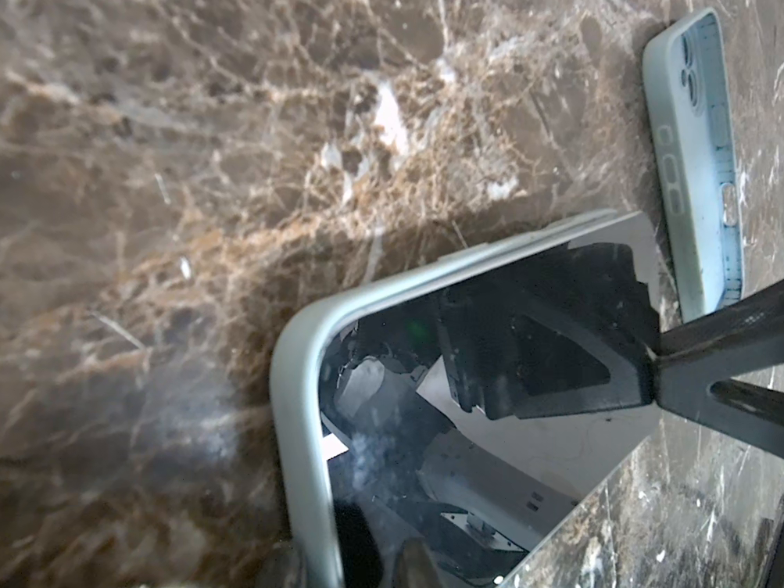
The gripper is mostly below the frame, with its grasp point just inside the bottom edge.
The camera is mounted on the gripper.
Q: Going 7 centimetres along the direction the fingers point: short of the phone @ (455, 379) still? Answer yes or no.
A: no
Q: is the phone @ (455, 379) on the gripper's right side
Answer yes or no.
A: yes
